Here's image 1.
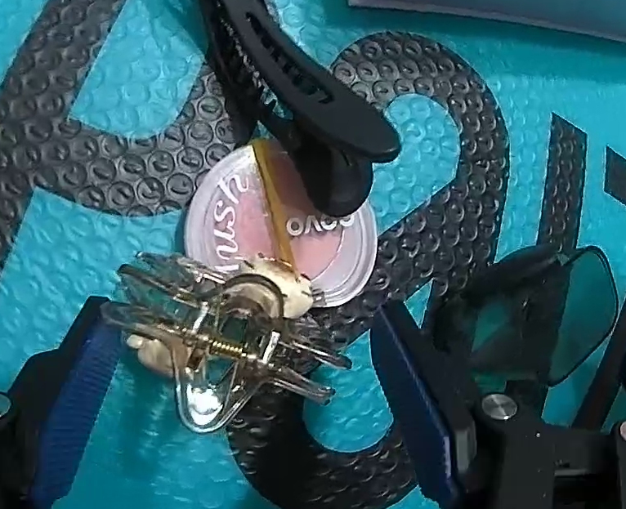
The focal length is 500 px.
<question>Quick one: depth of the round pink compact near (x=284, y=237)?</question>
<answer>0.140m</answer>
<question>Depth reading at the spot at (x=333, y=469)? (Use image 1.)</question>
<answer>0.151m</answer>
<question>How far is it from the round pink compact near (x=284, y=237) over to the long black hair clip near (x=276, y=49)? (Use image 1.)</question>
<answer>0.054m</answer>
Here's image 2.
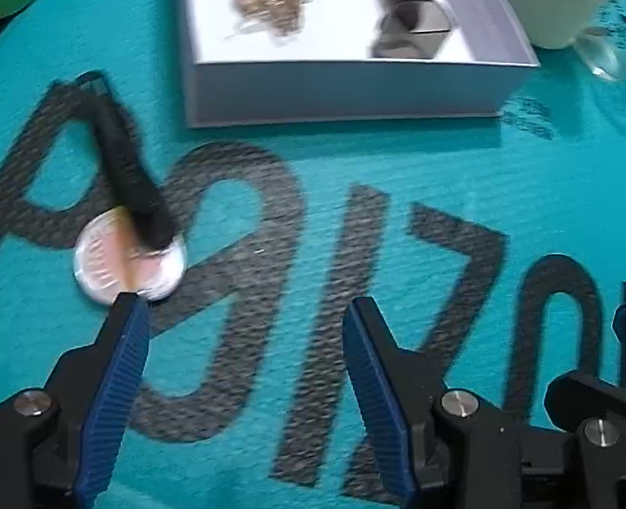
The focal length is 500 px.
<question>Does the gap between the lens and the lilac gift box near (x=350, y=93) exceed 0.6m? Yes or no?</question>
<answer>no</answer>
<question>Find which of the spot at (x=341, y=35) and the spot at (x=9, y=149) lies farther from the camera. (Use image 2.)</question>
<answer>the spot at (x=341, y=35)</answer>
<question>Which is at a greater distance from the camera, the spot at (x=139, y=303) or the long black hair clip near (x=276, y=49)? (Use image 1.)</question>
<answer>the long black hair clip near (x=276, y=49)</answer>
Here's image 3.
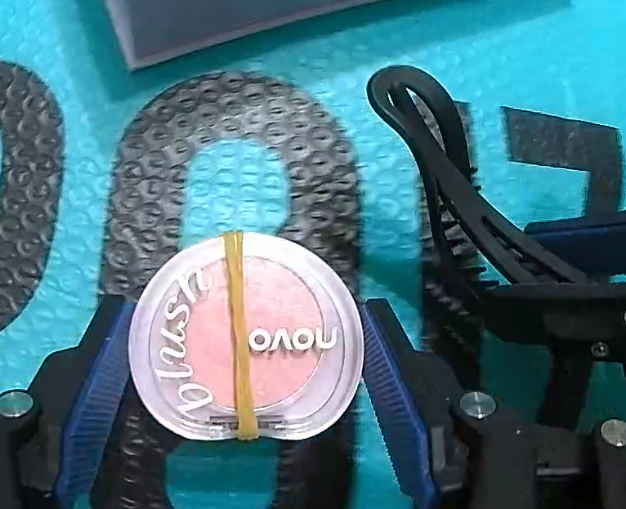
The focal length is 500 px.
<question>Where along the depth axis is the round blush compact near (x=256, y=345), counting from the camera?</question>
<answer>0.115m</answer>
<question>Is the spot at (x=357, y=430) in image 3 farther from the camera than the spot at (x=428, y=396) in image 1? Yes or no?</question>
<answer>yes</answer>
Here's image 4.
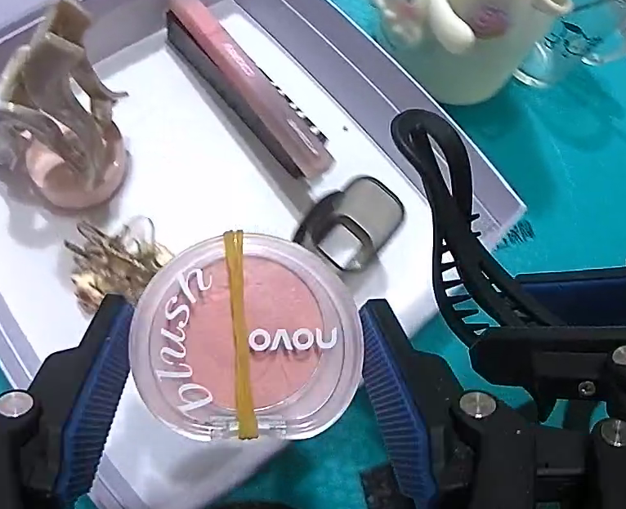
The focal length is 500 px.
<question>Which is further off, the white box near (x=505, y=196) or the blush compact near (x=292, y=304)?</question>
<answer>the white box</answer>
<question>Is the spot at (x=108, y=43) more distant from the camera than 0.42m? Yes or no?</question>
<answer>no</answer>
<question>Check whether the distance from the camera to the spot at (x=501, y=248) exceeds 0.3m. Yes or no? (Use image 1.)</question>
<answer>no</answer>
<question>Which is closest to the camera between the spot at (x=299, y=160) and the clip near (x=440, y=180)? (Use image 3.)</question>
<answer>the clip near (x=440, y=180)</answer>
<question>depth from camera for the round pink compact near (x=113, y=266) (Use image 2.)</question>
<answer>0.238m</answer>
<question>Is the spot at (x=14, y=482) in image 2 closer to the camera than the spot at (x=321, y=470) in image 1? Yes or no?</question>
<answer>yes</answer>
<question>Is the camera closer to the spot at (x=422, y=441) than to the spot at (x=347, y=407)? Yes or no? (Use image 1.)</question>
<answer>yes</answer>
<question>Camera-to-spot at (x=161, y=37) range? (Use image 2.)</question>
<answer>0.300m</answer>
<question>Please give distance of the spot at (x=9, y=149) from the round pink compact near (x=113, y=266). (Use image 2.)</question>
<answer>0.104m</answer>
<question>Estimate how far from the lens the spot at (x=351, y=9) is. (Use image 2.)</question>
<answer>0.341m</answer>
